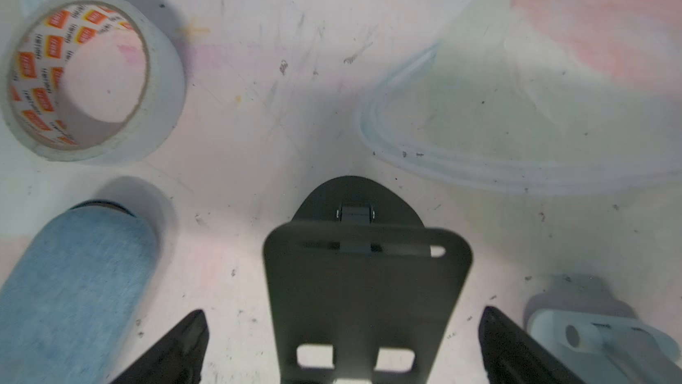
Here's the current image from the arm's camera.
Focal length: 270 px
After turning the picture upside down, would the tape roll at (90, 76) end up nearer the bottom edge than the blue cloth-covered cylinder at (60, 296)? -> yes
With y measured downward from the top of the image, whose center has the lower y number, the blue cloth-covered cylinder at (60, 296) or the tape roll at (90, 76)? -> the tape roll
